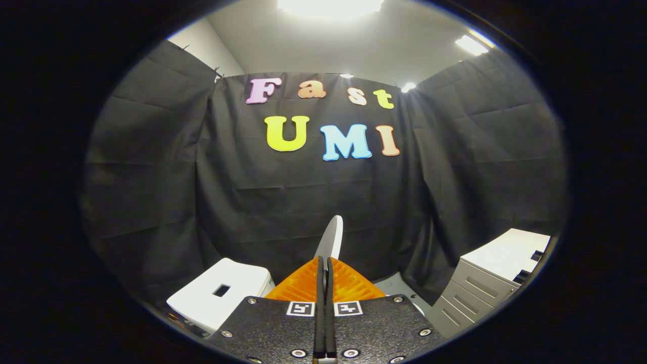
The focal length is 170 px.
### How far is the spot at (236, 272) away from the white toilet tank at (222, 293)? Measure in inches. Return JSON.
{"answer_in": 4.3}

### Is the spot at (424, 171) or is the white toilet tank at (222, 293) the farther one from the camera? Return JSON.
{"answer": "spot at (424, 171)"}

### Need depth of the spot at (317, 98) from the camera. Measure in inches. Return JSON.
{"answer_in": 43.9}

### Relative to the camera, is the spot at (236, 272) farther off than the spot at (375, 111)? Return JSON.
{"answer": false}

